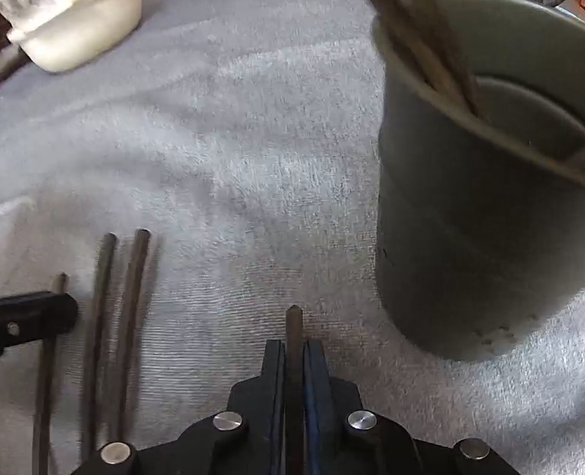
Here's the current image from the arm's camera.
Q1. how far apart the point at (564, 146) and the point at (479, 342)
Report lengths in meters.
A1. 0.070 m.

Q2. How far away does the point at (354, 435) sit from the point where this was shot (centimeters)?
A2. 6.9 cm.

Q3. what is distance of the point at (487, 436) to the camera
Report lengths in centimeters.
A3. 10.0 cm.

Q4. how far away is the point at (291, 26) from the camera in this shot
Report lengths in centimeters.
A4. 28.1 cm.

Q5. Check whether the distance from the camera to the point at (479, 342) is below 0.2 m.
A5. Yes.

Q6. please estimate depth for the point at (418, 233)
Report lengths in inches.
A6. 3.2 in.

